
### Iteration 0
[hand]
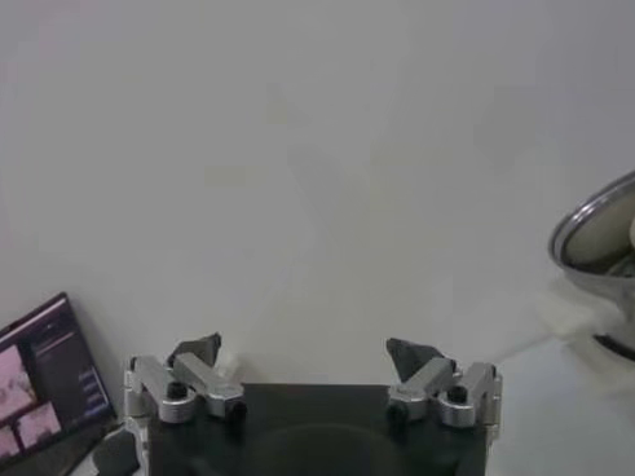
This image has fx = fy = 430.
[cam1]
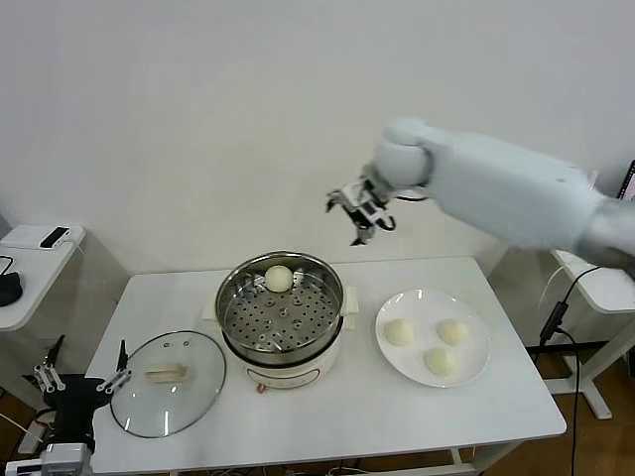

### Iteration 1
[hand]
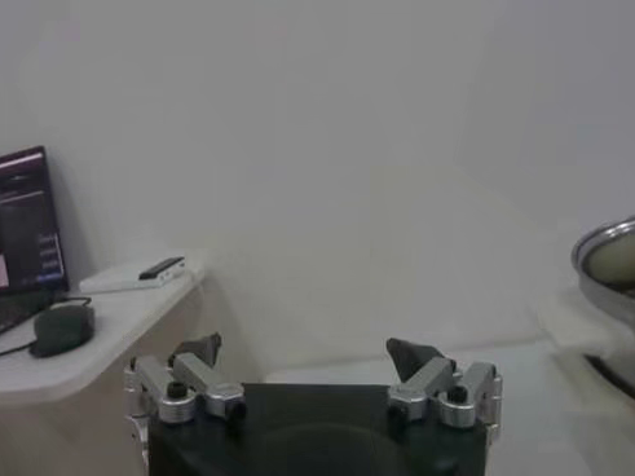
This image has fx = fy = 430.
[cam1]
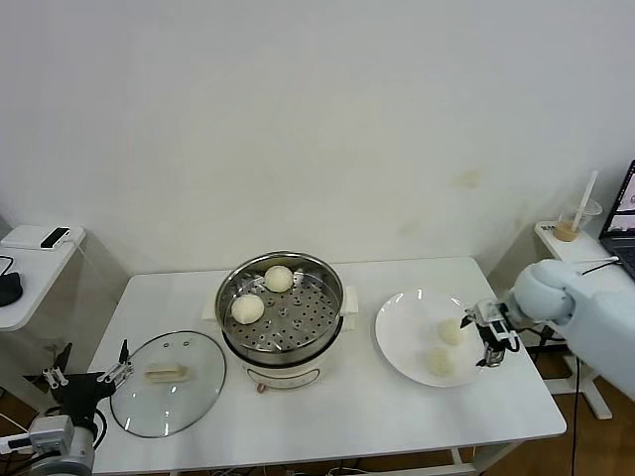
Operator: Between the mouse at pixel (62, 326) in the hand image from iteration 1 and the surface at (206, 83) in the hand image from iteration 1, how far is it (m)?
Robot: 0.402
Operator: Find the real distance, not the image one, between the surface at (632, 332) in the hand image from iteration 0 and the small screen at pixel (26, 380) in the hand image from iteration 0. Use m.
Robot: 0.937
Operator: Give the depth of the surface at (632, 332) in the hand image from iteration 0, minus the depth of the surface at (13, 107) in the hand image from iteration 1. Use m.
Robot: -0.375
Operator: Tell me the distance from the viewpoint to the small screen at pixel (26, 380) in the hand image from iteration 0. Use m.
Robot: 0.778
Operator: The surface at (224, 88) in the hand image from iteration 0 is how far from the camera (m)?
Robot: 0.675
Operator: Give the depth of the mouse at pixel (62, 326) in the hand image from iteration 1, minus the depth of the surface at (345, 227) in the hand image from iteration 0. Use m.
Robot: -0.222
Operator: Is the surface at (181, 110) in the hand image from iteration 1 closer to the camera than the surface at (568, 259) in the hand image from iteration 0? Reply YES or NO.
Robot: NO.
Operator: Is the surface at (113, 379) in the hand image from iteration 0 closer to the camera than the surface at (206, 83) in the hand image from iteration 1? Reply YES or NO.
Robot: NO.
